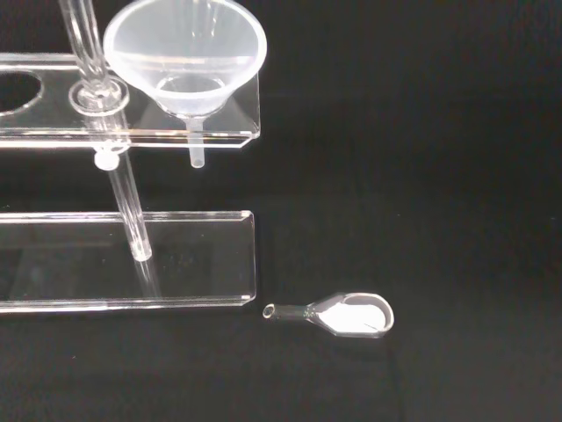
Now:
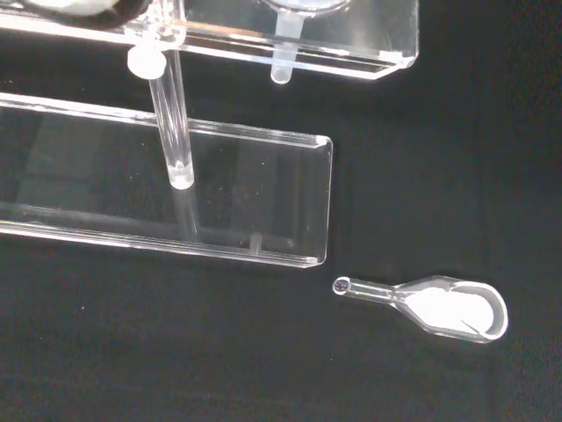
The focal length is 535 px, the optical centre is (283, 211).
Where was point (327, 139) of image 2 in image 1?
[249, 212]
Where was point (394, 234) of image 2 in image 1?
[306, 272]
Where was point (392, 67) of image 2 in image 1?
[248, 139]
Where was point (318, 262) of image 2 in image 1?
[250, 298]
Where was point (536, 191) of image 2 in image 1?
[406, 229]
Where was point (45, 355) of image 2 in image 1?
[47, 395]
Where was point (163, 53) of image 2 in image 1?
[117, 154]
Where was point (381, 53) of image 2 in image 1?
[241, 132]
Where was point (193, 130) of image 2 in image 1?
[149, 220]
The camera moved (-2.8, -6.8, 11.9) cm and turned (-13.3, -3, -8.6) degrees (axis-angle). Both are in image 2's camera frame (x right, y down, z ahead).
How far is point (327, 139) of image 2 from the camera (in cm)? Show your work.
Match in image 1: (249, 212)
Lens distortion: small
Without the rotation = (249, 212) rotated by (13.3, 3, 8.6) degrees = (286, 83)
Parallax in y = 83 − 139 = -56 px
Pixels from centre = 83 − 211 = -128 px
Depth = (focal length × move down − pixels from centre × move ahead) ÷ parallax = (535 × (-6.8) − (-128) × 11.9) ÷ (-56) = (-3638 − (-1523.2)) ÷ (-56) = -2114.8 ÷ (-56) = 37.8 cm
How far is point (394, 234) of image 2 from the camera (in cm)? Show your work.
Match in image 1: (306, 272)
Lens distortion: small
Without the rotation = (306, 272) rotated by (13.3, 3, 8.6) degrees = (334, 153)
Parallax in y = 153 − 234 = -81 px
Pixels from centre = 153 − 211 = -58 px
Depth = (focal length × move down − pixels from centre × move ahead) ÷ parallax = (535 × (-6.8) − (-58) × 11.9) ÷ (-81) = (-3638 − (-690.2)) ÷ (-81) = -2947.8 ÷ (-81) = 36.4 cm
